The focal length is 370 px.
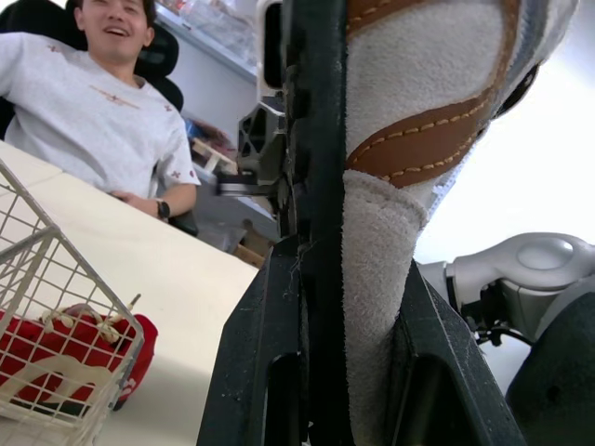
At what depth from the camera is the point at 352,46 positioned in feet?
0.197

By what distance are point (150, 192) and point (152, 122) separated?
18.1 centimetres

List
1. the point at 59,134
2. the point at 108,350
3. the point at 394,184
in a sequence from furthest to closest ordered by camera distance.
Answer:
the point at 59,134, the point at 108,350, the point at 394,184

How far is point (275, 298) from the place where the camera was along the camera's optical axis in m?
0.065

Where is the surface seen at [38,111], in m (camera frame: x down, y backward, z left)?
(-0.252, -0.843, 0.609)

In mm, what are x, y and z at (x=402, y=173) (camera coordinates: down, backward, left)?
(-7, -59, -16)

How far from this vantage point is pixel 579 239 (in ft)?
0.866

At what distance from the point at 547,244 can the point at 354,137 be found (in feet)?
0.897

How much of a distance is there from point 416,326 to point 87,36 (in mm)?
1093

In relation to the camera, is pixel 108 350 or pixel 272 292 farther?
pixel 108 350

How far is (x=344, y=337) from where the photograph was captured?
0.062 m

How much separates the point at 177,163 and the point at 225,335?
38.22 inches

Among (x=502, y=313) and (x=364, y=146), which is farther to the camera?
(x=502, y=313)

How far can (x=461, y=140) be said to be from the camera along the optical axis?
6.1 cm

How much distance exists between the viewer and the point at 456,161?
2.44 inches

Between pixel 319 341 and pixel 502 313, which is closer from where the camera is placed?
pixel 319 341

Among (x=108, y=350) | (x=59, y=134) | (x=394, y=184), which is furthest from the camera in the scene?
(x=59, y=134)

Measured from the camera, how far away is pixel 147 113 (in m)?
0.930

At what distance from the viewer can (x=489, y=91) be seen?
0.060 m

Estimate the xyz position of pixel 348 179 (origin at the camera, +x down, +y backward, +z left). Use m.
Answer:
(-0.007, -0.061, -0.008)

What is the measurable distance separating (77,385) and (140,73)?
921 mm

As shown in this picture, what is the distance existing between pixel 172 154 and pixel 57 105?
0.280 m

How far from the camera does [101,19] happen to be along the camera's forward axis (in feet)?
2.833
